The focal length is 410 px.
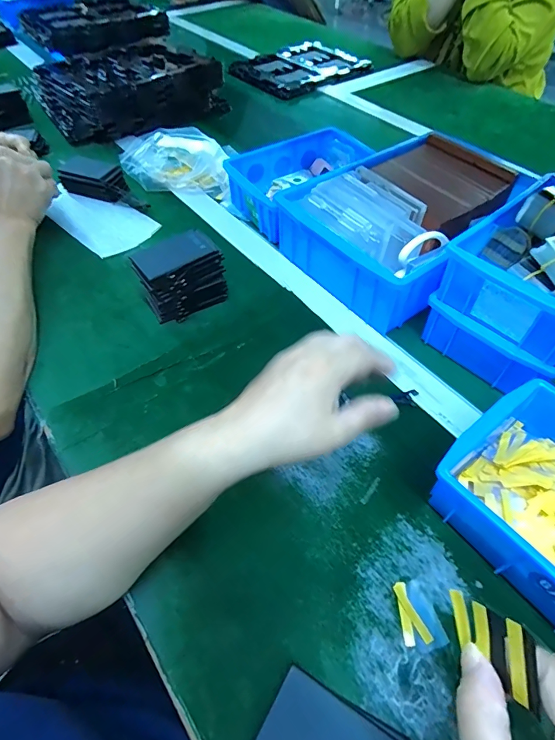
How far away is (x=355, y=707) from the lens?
26.1 cm

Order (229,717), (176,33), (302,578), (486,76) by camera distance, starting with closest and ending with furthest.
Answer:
(229,717) < (302,578) < (486,76) < (176,33)

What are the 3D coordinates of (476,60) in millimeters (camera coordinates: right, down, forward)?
(443, -690, 918)

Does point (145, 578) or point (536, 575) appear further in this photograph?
point (145, 578)

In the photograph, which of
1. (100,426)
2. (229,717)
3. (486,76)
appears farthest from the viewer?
(486,76)

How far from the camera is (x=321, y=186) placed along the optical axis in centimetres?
49.8

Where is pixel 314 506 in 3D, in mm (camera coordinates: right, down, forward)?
(31, 113, 341)

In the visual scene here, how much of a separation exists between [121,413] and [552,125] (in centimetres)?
90.2

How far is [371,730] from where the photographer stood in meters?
0.249

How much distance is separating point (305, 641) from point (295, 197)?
1.477 feet

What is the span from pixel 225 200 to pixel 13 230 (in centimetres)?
29.0

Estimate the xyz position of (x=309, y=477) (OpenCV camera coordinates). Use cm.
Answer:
(2.7, 9.3, 35.6)

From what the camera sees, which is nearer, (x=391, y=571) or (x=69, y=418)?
(x=391, y=571)

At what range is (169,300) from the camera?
1.447 feet

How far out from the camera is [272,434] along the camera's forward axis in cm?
25.6

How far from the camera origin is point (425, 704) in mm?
262

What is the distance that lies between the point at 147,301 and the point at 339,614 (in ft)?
1.251

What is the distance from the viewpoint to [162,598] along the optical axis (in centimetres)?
29.9

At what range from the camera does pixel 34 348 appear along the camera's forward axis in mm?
424

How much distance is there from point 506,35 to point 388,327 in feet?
2.815

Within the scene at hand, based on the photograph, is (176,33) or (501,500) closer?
(501,500)

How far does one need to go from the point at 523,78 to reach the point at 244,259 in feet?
3.443

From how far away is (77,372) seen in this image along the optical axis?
0.422 m
